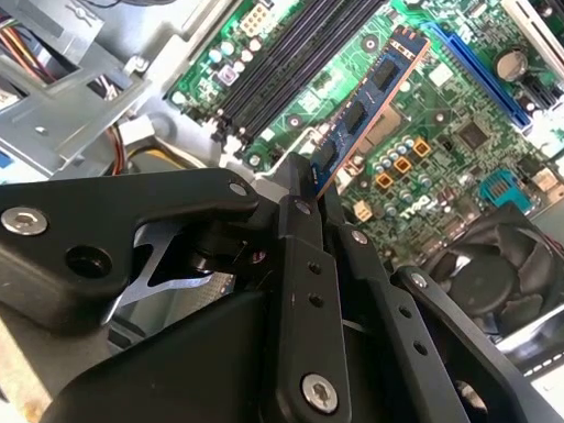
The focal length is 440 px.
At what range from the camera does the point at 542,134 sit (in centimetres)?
31.8

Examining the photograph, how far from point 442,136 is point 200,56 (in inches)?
7.29

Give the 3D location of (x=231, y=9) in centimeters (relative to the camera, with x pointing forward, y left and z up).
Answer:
(28.7, 3.4, 13.6)

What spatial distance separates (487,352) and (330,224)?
0.05 metres

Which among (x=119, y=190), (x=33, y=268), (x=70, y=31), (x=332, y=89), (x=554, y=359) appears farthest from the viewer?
(x=332, y=89)

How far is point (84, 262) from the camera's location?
71 millimetres

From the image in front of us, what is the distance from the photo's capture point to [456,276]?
0.29 m

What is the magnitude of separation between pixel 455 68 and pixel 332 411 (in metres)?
0.29

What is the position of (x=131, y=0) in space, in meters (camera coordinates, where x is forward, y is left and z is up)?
(0.283, 0.100, 0.141)

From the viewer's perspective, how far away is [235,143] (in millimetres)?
313

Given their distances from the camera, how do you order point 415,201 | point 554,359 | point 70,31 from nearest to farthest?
point 554,359 < point 70,31 < point 415,201

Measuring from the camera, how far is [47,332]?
0.07m

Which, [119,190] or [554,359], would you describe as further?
[554,359]

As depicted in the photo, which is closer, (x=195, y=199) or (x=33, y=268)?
(x=33, y=268)

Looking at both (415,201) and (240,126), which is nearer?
(240,126)

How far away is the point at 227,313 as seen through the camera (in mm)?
79

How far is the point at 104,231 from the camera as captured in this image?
7.6 centimetres

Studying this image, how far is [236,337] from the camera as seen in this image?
0.07 m

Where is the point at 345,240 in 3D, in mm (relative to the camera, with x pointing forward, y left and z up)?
(119, -18, -8)

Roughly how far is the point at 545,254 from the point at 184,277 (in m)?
0.22

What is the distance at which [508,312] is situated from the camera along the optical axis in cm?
24.4

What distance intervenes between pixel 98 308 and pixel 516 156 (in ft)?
1.11
